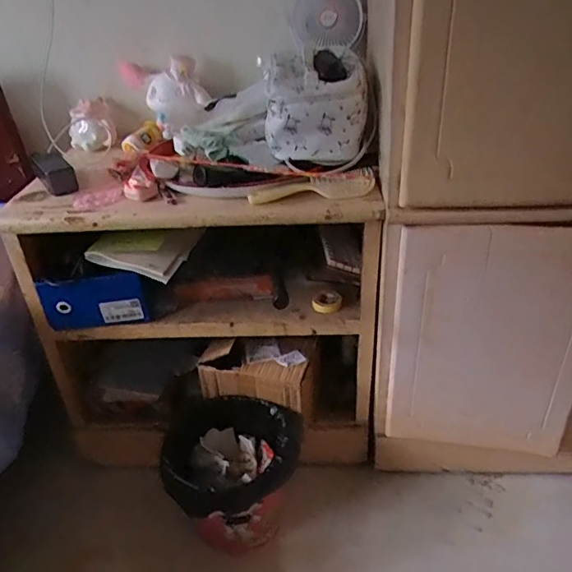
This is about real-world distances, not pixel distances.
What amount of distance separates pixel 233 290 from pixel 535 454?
75.5 centimetres

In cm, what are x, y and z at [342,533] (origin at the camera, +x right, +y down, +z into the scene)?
(12.0, 52.6, 110.2)

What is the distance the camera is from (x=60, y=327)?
1.070m

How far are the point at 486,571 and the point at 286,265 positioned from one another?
0.756m

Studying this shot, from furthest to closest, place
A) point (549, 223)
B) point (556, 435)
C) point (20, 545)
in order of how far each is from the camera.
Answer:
point (556, 435) > point (20, 545) > point (549, 223)

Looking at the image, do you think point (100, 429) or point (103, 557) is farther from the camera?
point (100, 429)

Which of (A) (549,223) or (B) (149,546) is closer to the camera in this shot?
(A) (549,223)

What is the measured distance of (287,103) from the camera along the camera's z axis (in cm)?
85.8

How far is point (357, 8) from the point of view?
0.996 metres

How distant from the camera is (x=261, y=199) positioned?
914 millimetres

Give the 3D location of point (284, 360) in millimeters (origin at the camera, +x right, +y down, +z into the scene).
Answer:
(-3, 158, 1105)

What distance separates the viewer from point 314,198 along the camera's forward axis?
2.973ft

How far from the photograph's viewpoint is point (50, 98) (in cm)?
127.3

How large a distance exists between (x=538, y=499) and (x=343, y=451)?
1.478 ft

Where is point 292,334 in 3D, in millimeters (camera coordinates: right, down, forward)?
(13, 101, 1067)

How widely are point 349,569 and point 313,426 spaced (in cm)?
29.5

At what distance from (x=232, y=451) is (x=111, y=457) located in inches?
11.29

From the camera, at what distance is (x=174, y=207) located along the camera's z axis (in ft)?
2.988

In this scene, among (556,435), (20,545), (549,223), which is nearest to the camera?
(549,223)

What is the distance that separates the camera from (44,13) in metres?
1.084

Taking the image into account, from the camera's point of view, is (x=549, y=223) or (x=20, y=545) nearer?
(x=549, y=223)

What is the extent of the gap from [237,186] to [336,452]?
688 mm

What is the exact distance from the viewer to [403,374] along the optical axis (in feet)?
3.586
